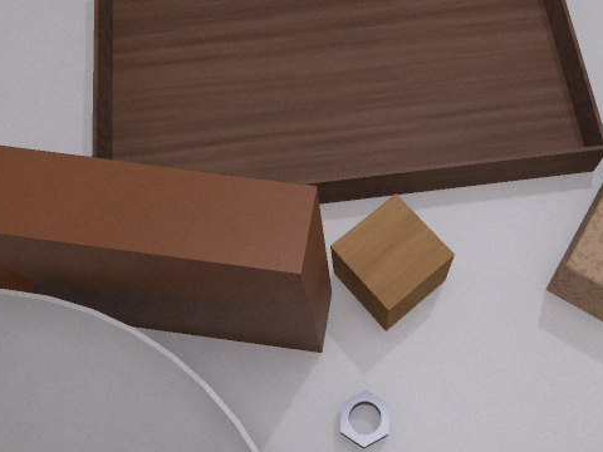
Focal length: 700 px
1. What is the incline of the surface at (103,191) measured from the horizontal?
0°
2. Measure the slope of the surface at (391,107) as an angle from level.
0°
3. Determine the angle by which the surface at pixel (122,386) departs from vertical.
40°
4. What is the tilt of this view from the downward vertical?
22°
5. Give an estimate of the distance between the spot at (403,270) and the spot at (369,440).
0.07 m
